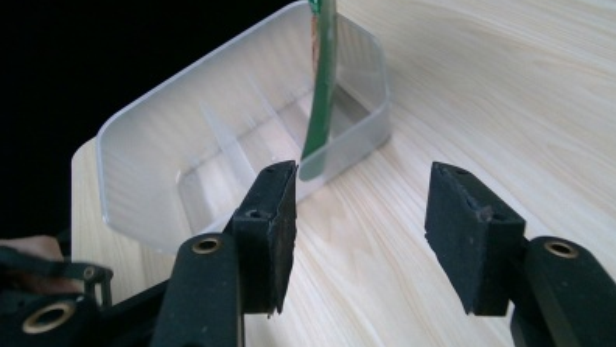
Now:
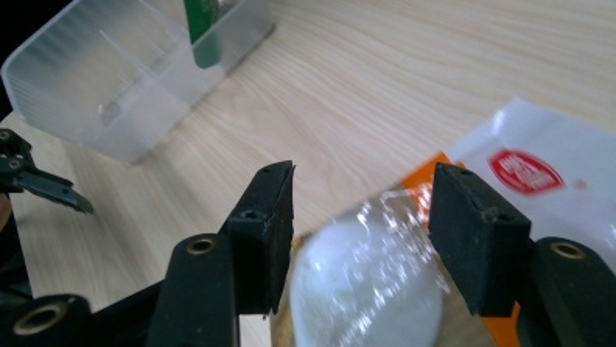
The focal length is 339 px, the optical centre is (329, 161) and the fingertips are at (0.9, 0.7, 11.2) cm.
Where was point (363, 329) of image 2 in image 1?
out of view
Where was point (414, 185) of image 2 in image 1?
out of view
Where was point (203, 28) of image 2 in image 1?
[318, 144]
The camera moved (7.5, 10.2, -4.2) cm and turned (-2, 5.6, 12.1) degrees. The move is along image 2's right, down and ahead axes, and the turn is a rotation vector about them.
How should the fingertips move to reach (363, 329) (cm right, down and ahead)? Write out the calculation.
Same point in image 1: out of view, so can't triangulate
Depth ≈ 15.8 cm
Right of the camera = (x - centre x) * depth / focal length = (363 - 329) * 15.8 / 339 = 1.6 cm
Down from the camera = (y - centre y) * depth / focal length = (329 - 161) * 15.8 / 339 = 7.8 cm
Offset = (right, down, depth) - fingertips = (1.6, 7.8, 15.8) - (0.9, 0.7, 11.2) = (0.7, 7.1, 4.6) cm
Is that point where the fingertips would close? no
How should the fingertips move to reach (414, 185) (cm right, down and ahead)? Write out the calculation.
Same point in image 1: out of view, so can't triangulate
Depth ≈ 19.5 cm
Right of the camera = (x - centre x) * depth / focal length = (414 - 329) * 19.5 / 339 = 4.9 cm
Down from the camera = (y - centre y) * depth / focal length = (185 - 161) * 19.5 / 339 = 1.4 cm
Offset = (right, down, depth) - fingertips = (4.9, 1.4, 19.5) - (0.9, 0.7, 11.2) = (4.0, 0.7, 8.3) cm
Is that point where the fingertips would close? no
